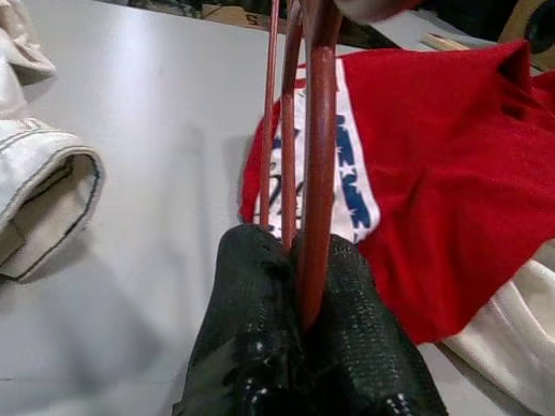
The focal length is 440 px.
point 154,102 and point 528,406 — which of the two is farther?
point 154,102

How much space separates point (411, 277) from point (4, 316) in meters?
0.192

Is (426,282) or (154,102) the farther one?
(154,102)

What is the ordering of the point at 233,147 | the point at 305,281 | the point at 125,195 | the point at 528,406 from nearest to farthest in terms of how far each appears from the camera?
the point at 305,281
the point at 528,406
the point at 125,195
the point at 233,147

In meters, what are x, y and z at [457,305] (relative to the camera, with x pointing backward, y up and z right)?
(-0.219, -0.048, 0.089)

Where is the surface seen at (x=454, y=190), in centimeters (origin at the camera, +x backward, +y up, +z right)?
(-24.2, 0.9, 9.6)

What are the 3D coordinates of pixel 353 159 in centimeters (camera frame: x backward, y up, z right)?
(-28.0, 3.1, 4.8)

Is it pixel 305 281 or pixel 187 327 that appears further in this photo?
pixel 187 327

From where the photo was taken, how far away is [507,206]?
0.230 metres

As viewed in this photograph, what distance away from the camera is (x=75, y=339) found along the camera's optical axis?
0.614 feet

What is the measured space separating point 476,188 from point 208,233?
155mm

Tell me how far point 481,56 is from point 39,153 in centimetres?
26.5

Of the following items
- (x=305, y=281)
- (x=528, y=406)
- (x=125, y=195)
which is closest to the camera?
(x=305, y=281)

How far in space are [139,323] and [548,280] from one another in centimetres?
19.5

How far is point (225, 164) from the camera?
0.342m

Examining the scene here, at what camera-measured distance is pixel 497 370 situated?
8.32 inches

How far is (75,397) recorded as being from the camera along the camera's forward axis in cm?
16.7

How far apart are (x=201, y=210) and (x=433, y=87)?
17.0 cm

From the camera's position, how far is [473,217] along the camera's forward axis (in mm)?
231

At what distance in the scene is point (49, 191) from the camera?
7.24 inches

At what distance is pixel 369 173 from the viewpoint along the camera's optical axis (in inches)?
10.53

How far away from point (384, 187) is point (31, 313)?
195 millimetres

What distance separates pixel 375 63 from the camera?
329 mm
